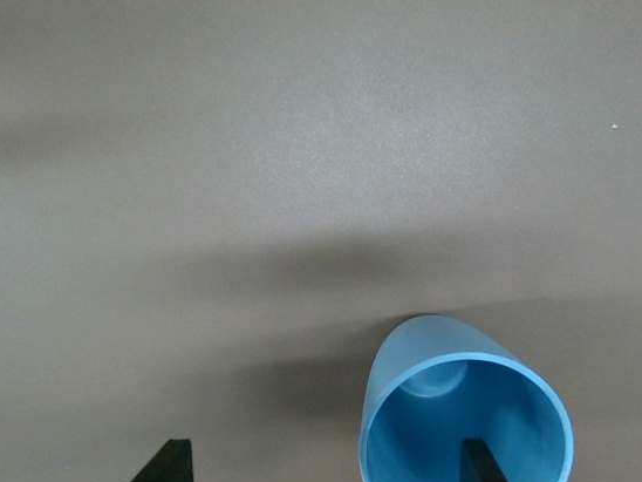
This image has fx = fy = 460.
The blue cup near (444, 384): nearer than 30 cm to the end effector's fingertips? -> Yes.
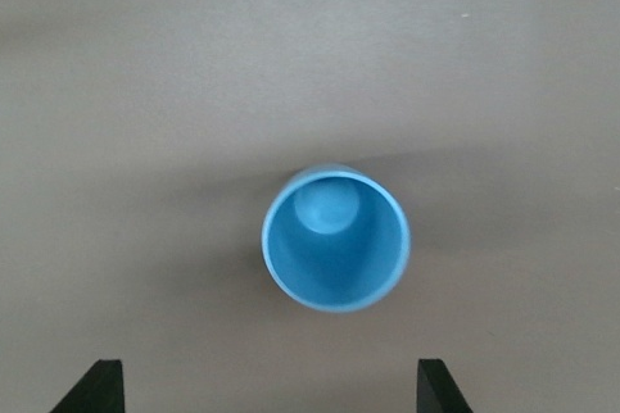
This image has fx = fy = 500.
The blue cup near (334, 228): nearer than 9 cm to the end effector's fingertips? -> No.
